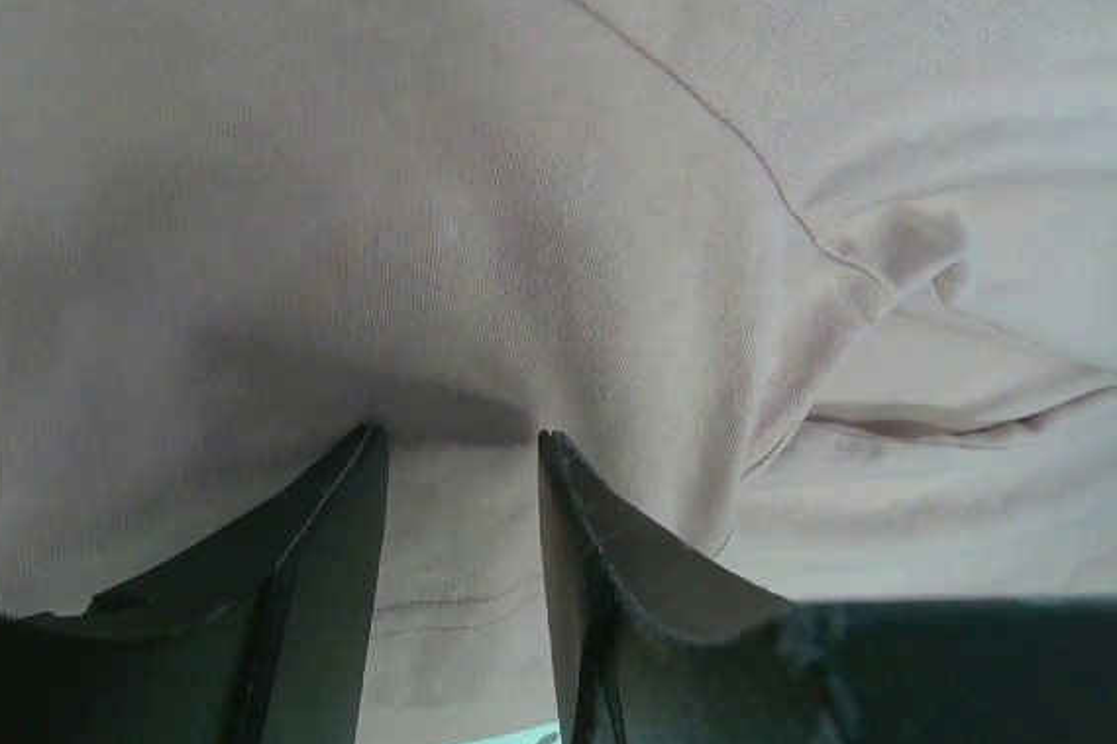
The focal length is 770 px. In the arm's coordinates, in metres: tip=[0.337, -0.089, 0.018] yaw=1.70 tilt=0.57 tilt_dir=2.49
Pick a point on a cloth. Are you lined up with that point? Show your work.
Cloth: pixel (691, 154)
Spot straight below the gripper: (442, 419)
Gap right in the image ≈ 0.054 m
Gap up in the image ≈ 0.049 m
Image right, in the arm's axes = (cos(yaw), sin(yaw)) = (cos(1.70), sin(1.70)) = (-0.129, 0.992)
Image up, in the arm's axes = (-sin(yaw), cos(yaw)) = (-0.992, -0.129)
Move = gap right * image right + gap up * image up = 0.054 * (-0.129, 0.992) + 0.049 * (-0.992, -0.129) = (-0.056, 0.047) m
Goal = tip + move = (0.337, -0.089) + (-0.056, 0.047) = (0.281, -0.042) m
Length of the move = sqrt((-0.056)^2 + 0.047^2) = 0.073 m
Lined up (within 0.02 m)? 0.073 >= 0.02, so no
